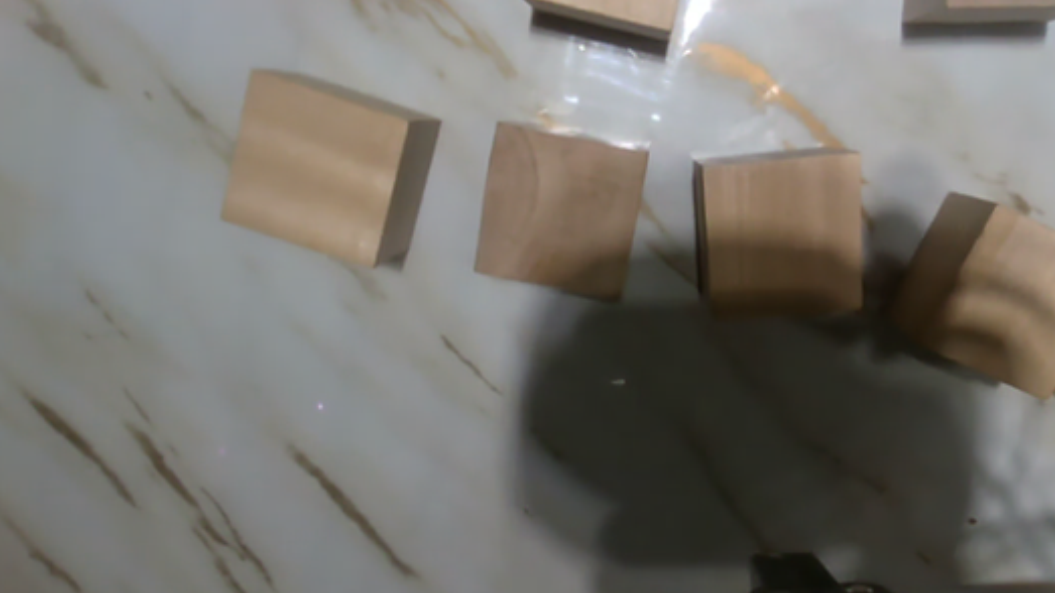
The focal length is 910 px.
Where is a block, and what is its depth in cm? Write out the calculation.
Pixel: (331, 156)
Endpoints: (305, 247), (350, 91)
Size in pixels = √((350 − 305)² + (247 − 91)²) = 162 px
Physical size ≈ 6.1 cm
Distance = focal length × physical size / size in pixels = 910 × 6.1 / 162 = 34.3 cm
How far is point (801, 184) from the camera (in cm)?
34.5
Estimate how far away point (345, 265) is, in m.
0.413
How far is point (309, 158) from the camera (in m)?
0.343
